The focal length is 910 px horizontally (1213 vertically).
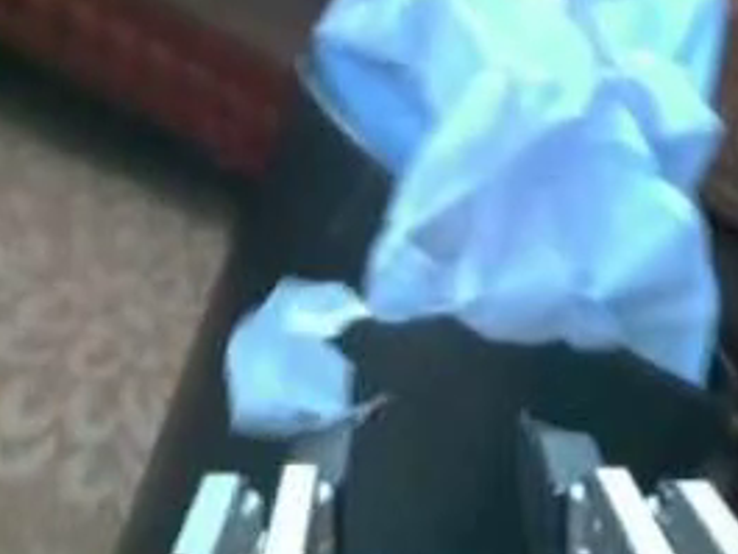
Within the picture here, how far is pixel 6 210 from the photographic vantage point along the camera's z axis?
746mm

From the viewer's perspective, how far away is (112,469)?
59.3 cm

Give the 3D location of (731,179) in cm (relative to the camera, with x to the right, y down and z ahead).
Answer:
(40.4, -8.2, 99.0)

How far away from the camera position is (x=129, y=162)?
0.938 meters

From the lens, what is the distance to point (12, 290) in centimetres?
67.6

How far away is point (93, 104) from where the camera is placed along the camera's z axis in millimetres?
988

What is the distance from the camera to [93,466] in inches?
23.10

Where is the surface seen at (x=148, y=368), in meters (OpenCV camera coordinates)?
(-0.165, 0.050, 0.697)

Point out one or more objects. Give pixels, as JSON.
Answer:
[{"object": "trash bin", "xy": [446, 374]}, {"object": "garbage bag", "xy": [541, 137]}]

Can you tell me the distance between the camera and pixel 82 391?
0.635 m

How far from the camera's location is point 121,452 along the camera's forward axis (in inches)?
24.04
